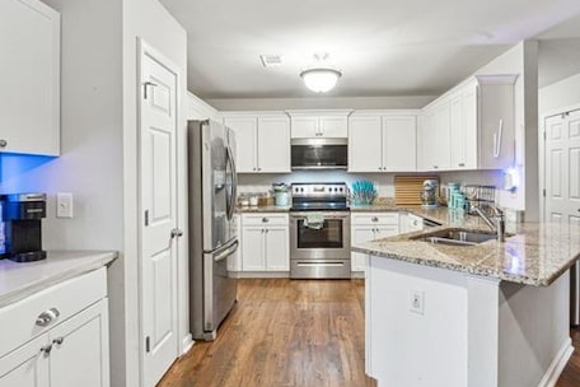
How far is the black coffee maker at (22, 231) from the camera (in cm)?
173.4
